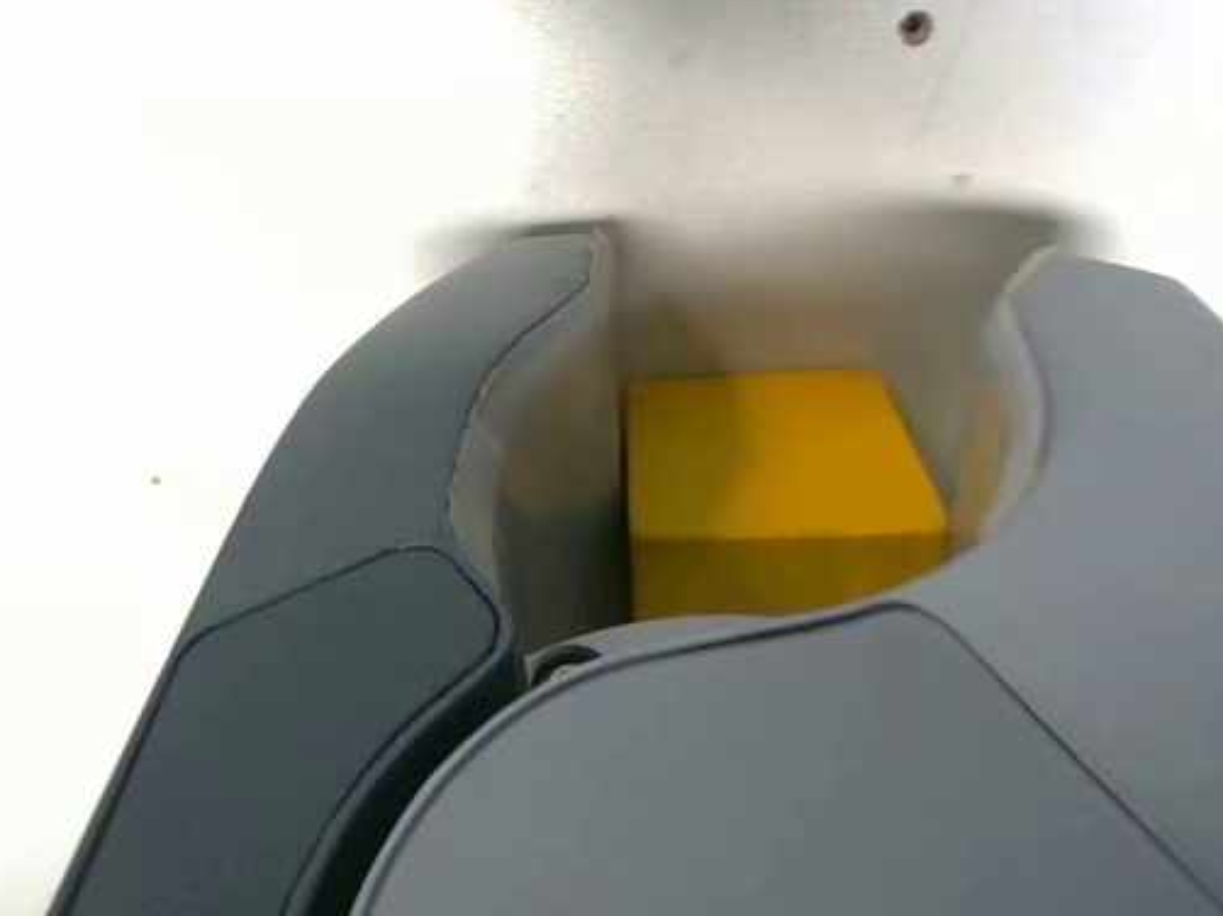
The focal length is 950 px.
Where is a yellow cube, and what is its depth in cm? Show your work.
Position in the image: (780, 478)
Edge pixels: (630, 498), (934, 486)
Span in the image = √((934 − 630)² + (498 − 486)²) = 304 px
Real span ≈ 3.8 cm
Depth = focal length × real span / span in the image = 950 × 3.8 / 304 = 11.9 cm
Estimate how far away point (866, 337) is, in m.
0.137
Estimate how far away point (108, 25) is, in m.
0.117
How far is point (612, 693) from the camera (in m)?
0.061
